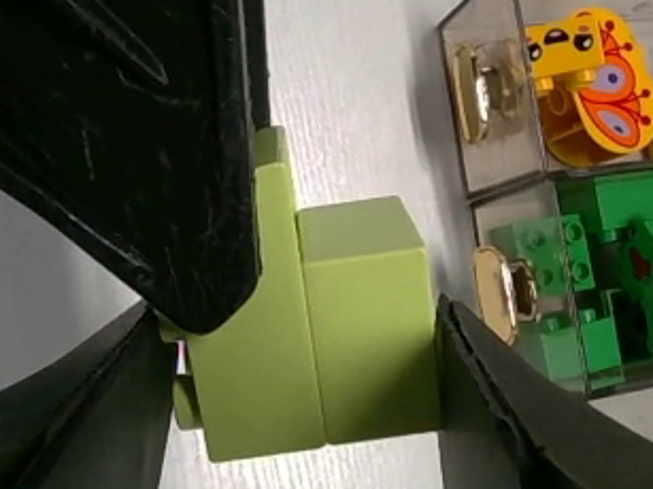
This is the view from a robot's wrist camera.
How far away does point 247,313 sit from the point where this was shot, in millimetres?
The range from the camera to point 247,313 is 125 millimetres.

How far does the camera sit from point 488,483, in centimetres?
Relative to the camera, point 488,483 sits at a depth of 9.5 centimetres.

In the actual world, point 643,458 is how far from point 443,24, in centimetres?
The segment joining point 643,458 and point 443,24 has a length of 29.9 centimetres.

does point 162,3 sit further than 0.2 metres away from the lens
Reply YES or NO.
NO

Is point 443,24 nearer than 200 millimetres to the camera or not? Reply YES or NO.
NO

